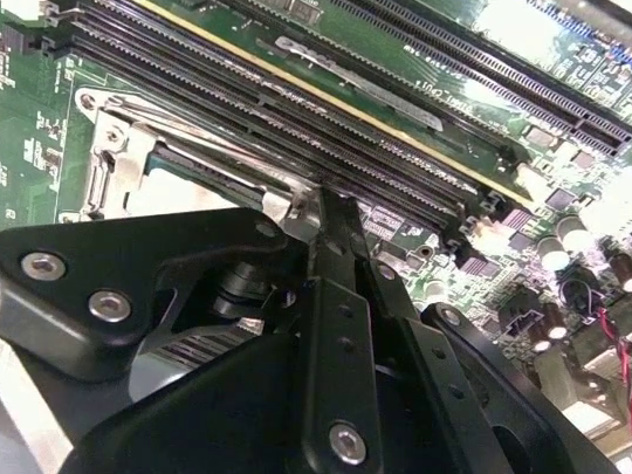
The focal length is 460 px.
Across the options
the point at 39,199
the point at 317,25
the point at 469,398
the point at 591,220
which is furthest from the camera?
the point at 39,199

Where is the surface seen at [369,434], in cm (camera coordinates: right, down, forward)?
(0.8, 2.8, 6.6)

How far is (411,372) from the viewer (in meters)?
0.089

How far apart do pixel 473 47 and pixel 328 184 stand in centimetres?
6.0

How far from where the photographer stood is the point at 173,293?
9.2cm

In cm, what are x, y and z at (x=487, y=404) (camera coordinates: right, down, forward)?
(3.7, 3.6, 10.0)

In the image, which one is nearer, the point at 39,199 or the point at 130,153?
the point at 130,153

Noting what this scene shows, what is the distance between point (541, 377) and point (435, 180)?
92 millimetres

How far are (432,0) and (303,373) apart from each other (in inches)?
3.99

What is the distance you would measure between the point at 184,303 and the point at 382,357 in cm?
4.5

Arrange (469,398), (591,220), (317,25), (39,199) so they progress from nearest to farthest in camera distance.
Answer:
1. (469,398)
2. (317,25)
3. (591,220)
4. (39,199)

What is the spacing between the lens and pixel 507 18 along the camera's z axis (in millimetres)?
121

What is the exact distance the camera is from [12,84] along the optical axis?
6.07 inches

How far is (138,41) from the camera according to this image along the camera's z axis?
5.40 inches

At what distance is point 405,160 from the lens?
14.8 centimetres

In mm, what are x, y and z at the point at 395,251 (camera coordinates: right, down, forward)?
(28, 5, 169)

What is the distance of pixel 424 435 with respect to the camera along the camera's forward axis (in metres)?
0.078

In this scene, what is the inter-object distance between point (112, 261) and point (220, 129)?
83 mm

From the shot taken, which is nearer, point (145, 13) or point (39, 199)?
point (145, 13)

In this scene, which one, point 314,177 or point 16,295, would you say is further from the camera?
point 314,177

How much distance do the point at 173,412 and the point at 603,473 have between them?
0.254 ft

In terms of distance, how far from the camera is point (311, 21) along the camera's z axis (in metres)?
0.129

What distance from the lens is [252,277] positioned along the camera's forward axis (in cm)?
10.6
